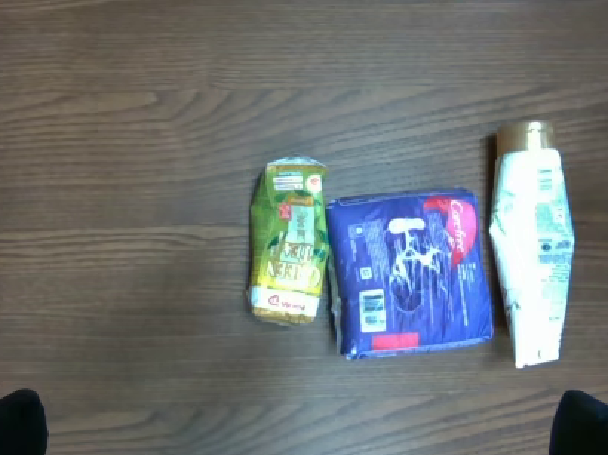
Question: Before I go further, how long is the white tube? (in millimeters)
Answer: 204

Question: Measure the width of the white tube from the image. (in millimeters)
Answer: 66

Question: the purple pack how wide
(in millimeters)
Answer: 121

